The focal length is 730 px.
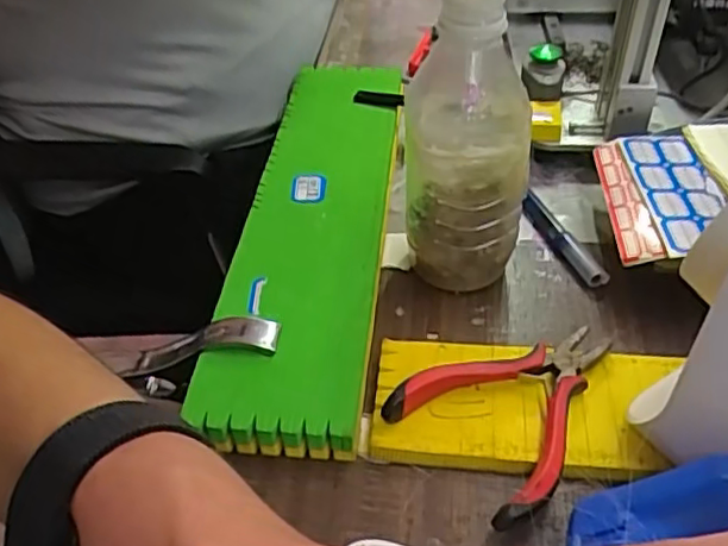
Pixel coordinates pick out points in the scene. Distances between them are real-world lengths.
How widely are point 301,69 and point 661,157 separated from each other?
0.917 ft

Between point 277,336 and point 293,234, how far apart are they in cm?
8.8

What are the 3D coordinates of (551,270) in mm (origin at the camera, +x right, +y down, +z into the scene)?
(110, -1, 431)

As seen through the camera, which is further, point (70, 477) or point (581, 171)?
point (581, 171)

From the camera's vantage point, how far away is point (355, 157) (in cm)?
46.8

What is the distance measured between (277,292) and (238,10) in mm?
348

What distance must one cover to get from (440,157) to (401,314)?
9.6cm

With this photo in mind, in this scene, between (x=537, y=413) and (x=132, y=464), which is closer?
(x=132, y=464)

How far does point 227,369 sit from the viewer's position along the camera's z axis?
1.170 feet

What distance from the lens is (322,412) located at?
327 mm

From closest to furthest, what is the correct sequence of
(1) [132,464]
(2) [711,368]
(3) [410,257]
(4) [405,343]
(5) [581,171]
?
(1) [132,464], (2) [711,368], (4) [405,343], (3) [410,257], (5) [581,171]

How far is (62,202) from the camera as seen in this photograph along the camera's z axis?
0.72 meters

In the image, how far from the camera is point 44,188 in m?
0.70

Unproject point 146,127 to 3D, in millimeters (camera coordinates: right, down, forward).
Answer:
(-191, -128, 646)

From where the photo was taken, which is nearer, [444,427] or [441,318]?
[444,427]

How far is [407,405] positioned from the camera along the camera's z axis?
333 mm

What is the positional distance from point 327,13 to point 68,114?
0.28m

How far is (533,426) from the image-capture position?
0.33m

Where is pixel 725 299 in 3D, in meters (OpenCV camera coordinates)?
(0.114, 0.008, 0.232)

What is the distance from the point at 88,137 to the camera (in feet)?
2.14

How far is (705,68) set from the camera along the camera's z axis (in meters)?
0.55

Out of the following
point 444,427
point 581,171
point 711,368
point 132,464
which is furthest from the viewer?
point 581,171

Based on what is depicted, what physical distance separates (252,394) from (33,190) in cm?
47.6
